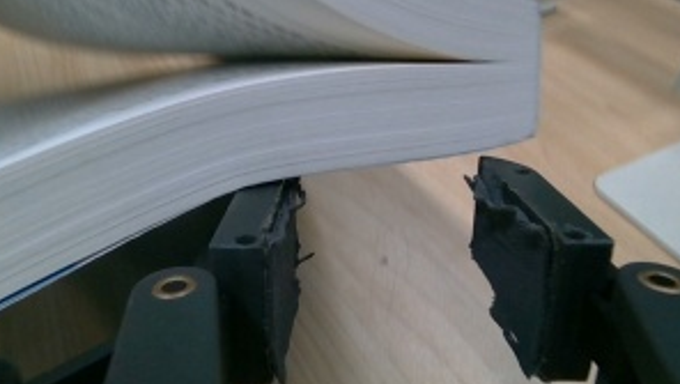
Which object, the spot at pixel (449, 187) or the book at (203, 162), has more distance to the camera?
the spot at pixel (449, 187)

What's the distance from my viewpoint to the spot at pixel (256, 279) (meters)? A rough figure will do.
0.07m

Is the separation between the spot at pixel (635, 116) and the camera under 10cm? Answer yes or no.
no

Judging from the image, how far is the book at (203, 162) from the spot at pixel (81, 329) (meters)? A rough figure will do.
0.14m

